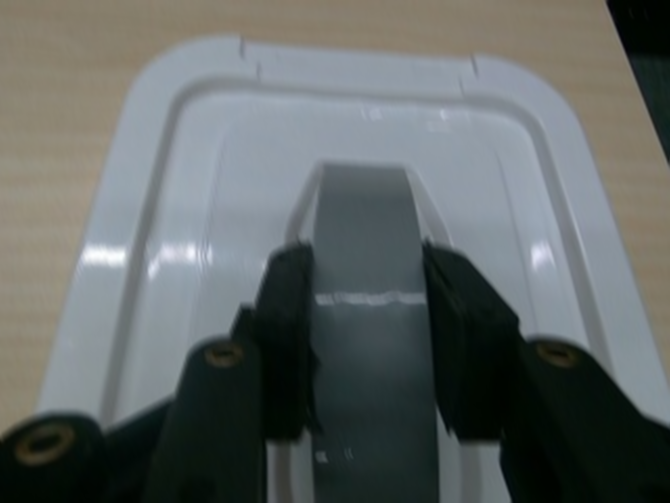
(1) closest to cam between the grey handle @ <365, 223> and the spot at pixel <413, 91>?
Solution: Should be the grey handle @ <365, 223>.
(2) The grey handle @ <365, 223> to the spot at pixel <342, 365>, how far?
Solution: Somewhere around 3.9cm.
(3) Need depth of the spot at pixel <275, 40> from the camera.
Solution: The camera is 19.3cm from the spot at pixel <275, 40>.
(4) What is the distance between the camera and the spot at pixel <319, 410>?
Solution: About 8.6cm from the camera.
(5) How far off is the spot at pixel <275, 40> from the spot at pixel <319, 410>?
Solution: Looks like 16.2cm.
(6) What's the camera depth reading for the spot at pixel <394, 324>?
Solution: About 9.1cm from the camera.
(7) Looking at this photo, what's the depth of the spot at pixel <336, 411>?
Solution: It's about 8.5cm away.
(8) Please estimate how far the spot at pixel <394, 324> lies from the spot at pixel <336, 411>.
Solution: 2.0cm
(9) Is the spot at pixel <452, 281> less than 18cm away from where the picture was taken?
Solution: Yes.
